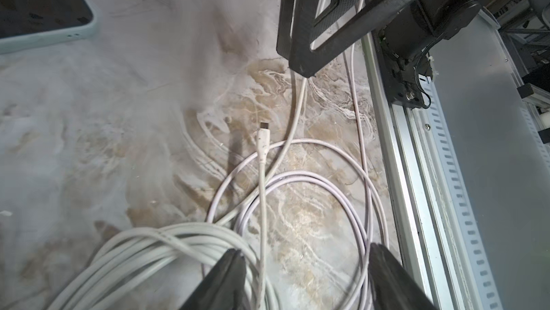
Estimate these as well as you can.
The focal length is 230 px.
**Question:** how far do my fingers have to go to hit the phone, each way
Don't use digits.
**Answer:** nineteen centimetres to the left, eight centimetres up, twelve centimetres forward

